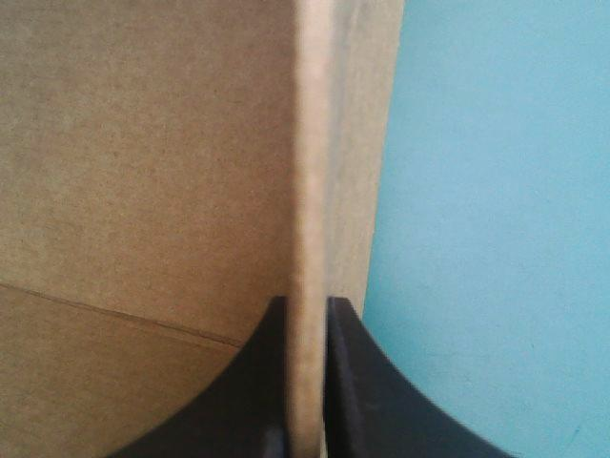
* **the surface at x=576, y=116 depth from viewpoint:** 33.1 cm
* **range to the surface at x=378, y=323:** 32.1 cm
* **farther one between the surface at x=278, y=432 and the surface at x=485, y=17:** the surface at x=485, y=17
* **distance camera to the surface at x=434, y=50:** 35.2 cm
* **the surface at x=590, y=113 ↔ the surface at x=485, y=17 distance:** 10.1 cm
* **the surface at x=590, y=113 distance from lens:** 33.0 cm
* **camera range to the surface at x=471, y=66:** 34.6 cm
